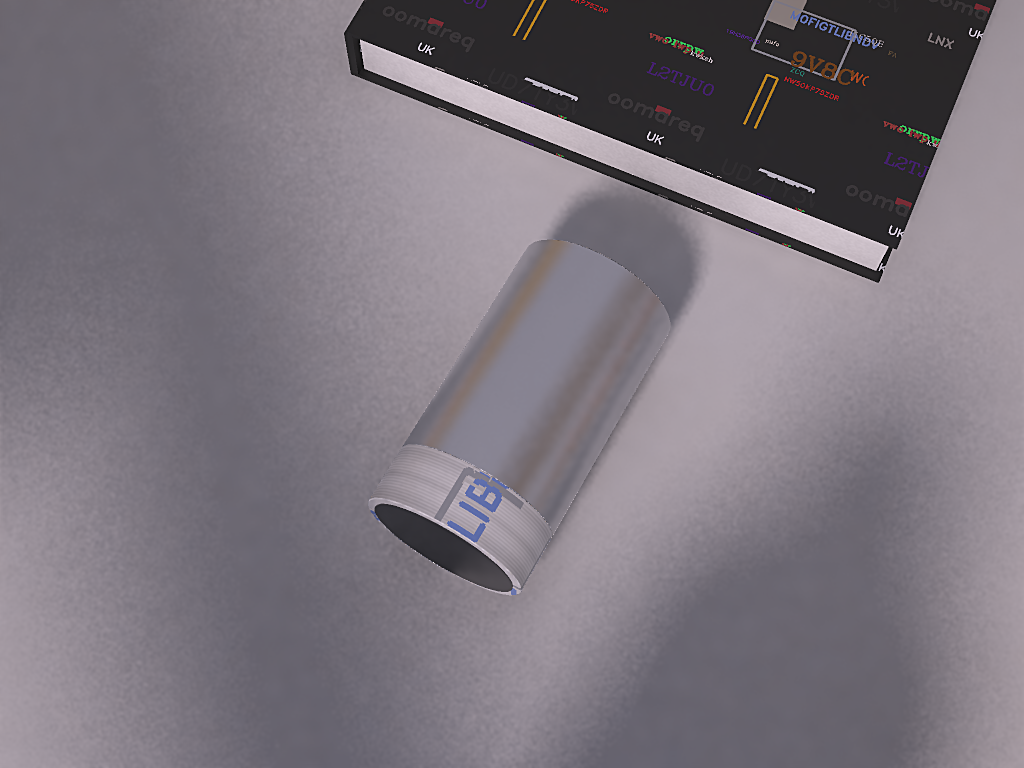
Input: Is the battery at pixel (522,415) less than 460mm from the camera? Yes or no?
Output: yes
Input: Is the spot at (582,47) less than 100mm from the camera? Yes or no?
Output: no
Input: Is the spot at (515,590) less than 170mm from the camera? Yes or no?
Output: no
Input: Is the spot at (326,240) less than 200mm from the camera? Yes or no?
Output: no
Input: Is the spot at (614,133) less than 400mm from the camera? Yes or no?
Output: yes
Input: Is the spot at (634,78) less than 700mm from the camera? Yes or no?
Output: yes
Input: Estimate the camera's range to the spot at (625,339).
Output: 270mm
